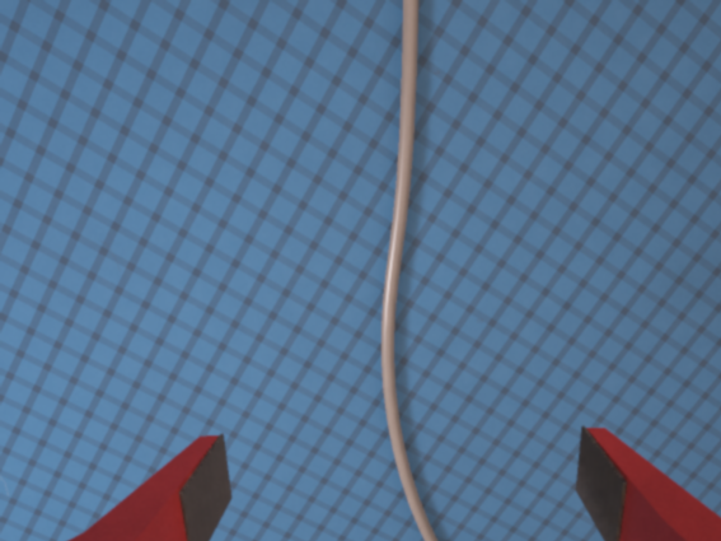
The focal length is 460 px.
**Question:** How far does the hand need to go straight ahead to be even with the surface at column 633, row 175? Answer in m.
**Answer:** 0.120 m.

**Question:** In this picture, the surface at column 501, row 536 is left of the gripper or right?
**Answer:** Right.

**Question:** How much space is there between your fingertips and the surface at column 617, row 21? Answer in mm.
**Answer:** 195 mm.

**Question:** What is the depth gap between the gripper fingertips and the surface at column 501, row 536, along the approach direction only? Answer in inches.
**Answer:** 4.6 in.

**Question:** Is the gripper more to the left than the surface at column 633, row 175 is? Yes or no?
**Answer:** Yes.

